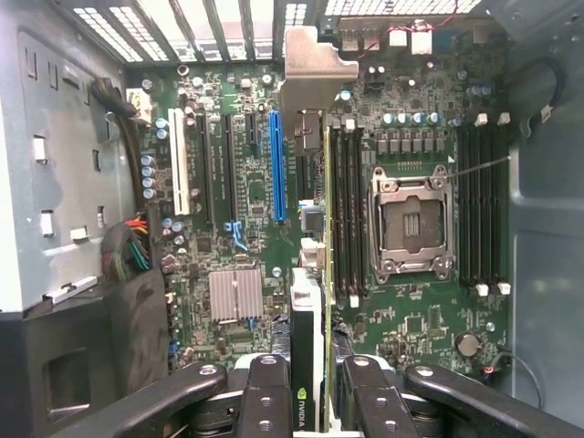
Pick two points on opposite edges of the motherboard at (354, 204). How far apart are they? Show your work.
Real size: about 30.7 cm
Edges: (158, 210), (506, 201)
Apparent size = sqrt((506 - 158)^2 + (210 - 201)^2) = 348 px
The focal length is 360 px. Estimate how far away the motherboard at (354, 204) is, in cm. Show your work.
Depth = focal length * real size / apparent size = 360 * 30.7 / 348 = 31.8 cm
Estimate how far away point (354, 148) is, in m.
0.309
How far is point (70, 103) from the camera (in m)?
0.215
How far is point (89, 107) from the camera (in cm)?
23.8
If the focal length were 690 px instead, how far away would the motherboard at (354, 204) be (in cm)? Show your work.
Depth = focal length * real size / apparent size = 690 * 30.7 / 348 = 60.9 cm
